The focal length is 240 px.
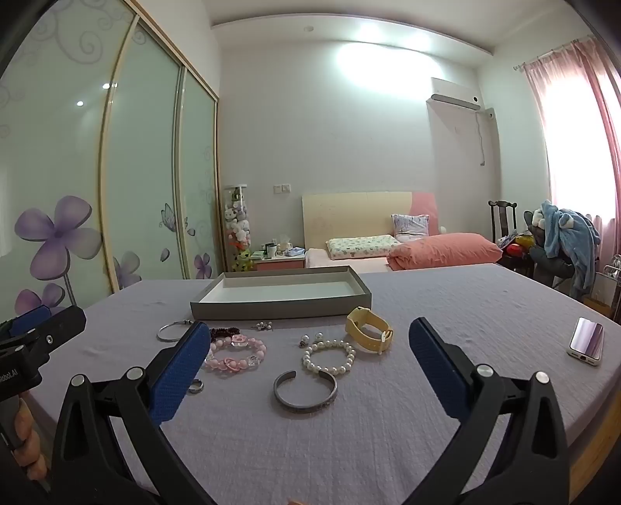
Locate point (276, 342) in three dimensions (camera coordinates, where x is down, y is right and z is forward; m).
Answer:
(0.133, -0.050, 0.336)

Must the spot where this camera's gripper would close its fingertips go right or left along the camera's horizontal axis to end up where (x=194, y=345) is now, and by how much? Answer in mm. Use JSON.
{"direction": "left", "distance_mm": 50}

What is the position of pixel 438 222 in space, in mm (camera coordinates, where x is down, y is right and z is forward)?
(-352, 1506, 2525)

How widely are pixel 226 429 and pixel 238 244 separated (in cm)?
229.0

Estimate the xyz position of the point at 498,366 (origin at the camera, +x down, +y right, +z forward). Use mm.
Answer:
(141, 233, 203)

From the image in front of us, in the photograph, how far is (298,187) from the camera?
2.45 meters

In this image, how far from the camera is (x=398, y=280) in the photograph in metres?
0.57

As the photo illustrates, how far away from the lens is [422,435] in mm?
146

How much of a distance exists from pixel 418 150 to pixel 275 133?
1631mm

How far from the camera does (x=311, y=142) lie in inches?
93.43

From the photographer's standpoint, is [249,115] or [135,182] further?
[249,115]

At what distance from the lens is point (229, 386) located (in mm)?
234

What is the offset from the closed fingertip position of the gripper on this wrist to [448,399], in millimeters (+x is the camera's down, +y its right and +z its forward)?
(16, 48, -67)

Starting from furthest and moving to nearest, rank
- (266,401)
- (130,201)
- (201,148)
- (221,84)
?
(221,84), (201,148), (130,201), (266,401)

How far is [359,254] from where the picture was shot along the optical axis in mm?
2045

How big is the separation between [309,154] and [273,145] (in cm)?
39.8

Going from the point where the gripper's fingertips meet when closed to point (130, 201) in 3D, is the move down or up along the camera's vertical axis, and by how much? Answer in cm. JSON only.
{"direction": "up", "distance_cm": 32.4}

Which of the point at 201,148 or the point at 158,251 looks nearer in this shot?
the point at 158,251

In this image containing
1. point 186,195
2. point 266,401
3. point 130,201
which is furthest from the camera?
point 186,195

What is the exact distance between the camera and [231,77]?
2203mm

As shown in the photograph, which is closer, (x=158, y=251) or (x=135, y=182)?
(x=135, y=182)

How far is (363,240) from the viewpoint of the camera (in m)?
2.27

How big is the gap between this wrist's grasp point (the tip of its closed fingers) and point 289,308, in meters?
0.28

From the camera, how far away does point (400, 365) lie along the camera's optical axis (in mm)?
255

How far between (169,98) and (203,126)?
0.70 m

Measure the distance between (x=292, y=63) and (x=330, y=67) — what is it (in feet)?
1.48

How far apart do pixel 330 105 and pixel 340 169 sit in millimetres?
764
